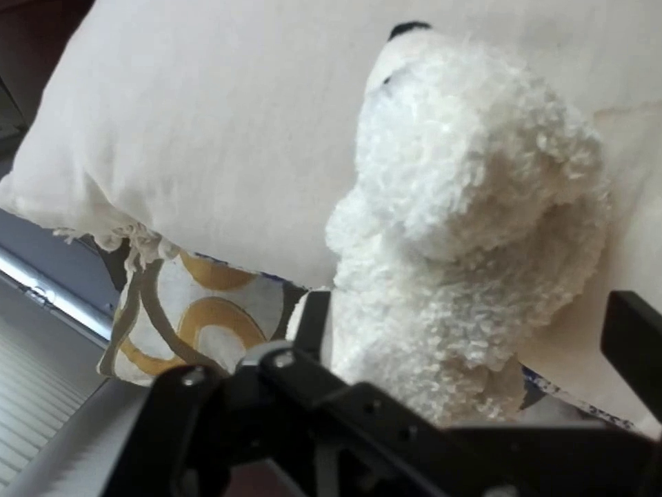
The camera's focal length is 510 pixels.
Q: How far from the camera would you say the point at (340, 335) is (mm)?
A: 186
Q: Need the farther of the point at (573, 433) and the point at (49, 289) from the camera.
A: point at (49, 289)
Q: Distance from the point at (150, 148) to the point at (49, 289) (mm)?
A: 623
Q: Give an estimate of the distance between the point at (366, 106) and the point at (340, 335). I need it in mm.
A: 82
Q: distance from camera to the point at (150, 148) (mm)?
A: 238
Q: Tell me how far it is between the point at (573, 433) and the point at (641, 471). I need it in mm.
A: 15
Q: How much further from the camera does the point at (27, 68) appear to be than the point at (366, 106) (mm)?
A: 277
